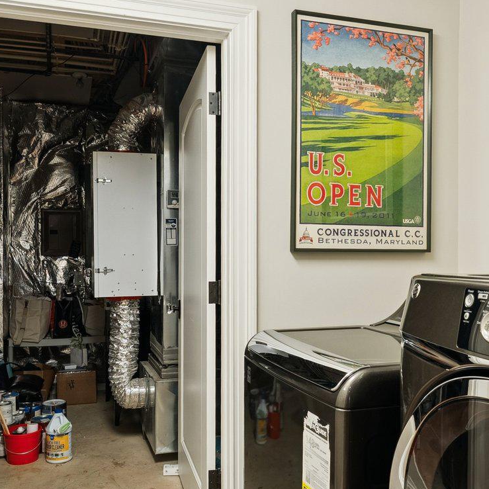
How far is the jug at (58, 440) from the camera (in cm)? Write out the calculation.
Endpoints: (57, 411), (58, 463)
Real span: about 31.2 cm
Apparent span = sqrt((58 - 57)^2 + (463 - 411)^2) = 52 px
Focal length: about 530 px
Depth = focal length * real span / apparent span = 530 * 31.2 / 52 = 318.0 cm
